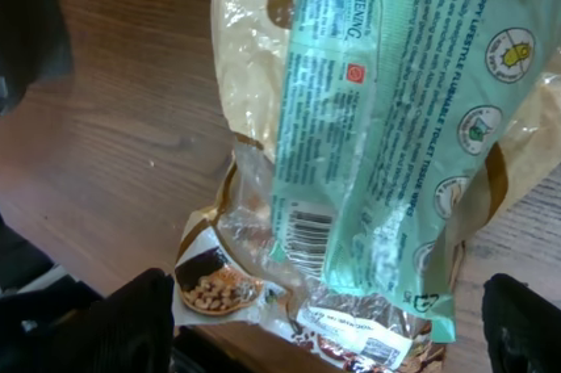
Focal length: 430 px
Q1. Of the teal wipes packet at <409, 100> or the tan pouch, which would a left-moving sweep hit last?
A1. the tan pouch

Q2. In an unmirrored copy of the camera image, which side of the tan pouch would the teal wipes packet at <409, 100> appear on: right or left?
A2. right

